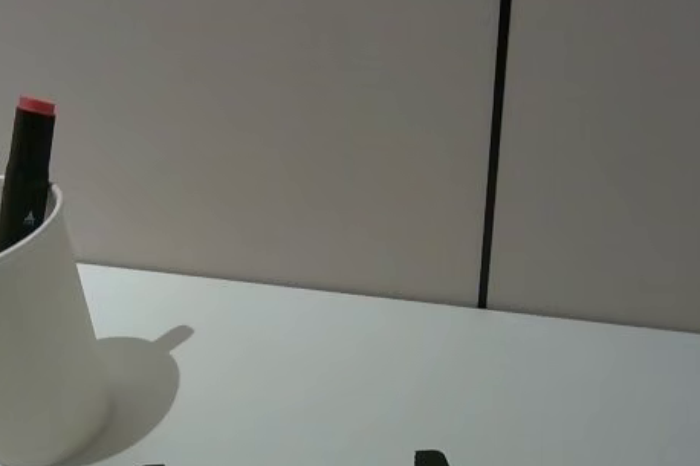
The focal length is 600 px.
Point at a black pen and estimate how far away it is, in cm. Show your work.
Location: (26, 171)
Endpoints: (4, 174), (48, 179)
Apparent span = √((48 − 4)² + (179 − 174)²) = 44 px
Actual span ≈ 1.8 cm
Distance from the camera = focal length × actual span / apparent span = 600 × 1.8 / 44 = 24.5 cm
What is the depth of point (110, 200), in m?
0.408
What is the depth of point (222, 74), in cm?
31.0
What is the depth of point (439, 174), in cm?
30.3
